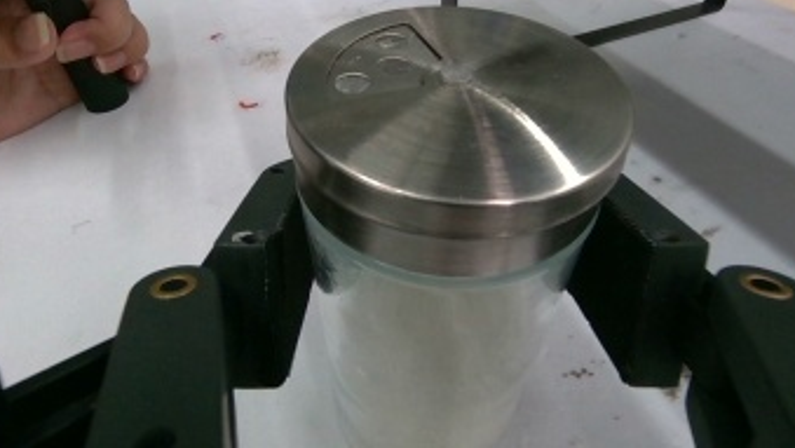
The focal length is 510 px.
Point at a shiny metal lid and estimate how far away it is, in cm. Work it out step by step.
Position in the image: (460, 111)
Edge pixels: (289, 141), (627, 141)
Span in pixels = 627 - 289 = 338 px
Physical span ≈ 3.6 cm
Depth = focal length · physical span / span in pixels = 510 · 3.6 / 338 = 5.4 cm
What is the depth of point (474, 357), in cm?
6.7
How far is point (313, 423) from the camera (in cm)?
15.1
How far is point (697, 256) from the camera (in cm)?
6.6
